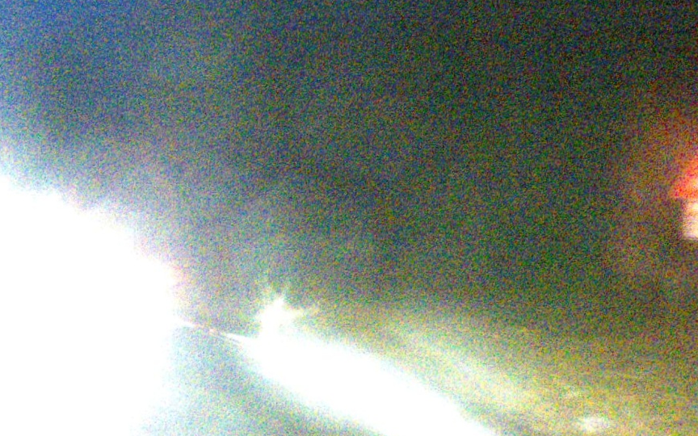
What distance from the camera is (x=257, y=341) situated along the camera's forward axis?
3285cm

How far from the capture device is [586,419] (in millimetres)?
14111

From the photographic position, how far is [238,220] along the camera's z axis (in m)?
61.9

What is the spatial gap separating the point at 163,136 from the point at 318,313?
85.9 feet

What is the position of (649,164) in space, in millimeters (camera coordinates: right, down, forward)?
(2596, -442, 11470)

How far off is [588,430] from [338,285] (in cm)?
2528

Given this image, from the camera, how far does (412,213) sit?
3377 centimetres

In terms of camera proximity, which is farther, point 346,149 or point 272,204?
point 272,204

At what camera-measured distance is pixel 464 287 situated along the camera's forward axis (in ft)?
96.2

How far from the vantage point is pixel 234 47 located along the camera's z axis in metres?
42.7

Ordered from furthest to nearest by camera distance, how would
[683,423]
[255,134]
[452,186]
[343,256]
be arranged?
1. [255,134]
2. [343,256]
3. [452,186]
4. [683,423]

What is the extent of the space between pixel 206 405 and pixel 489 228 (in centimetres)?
1184

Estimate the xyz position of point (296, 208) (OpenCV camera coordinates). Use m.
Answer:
(-2.03, -0.34, 50.93)

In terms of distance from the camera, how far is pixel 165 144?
59.8 metres

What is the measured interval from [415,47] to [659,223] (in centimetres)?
1643

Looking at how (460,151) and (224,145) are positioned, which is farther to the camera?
(224,145)

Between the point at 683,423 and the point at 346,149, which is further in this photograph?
the point at 346,149

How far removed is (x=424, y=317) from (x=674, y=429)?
51.0ft

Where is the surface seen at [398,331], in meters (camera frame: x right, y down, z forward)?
(1.03, 2.26, 27.22)

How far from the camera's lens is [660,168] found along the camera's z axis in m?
11.5

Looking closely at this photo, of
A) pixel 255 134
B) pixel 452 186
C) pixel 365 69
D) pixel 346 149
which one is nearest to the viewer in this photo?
pixel 365 69

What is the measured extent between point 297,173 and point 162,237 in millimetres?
29315

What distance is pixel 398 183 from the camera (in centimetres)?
3439
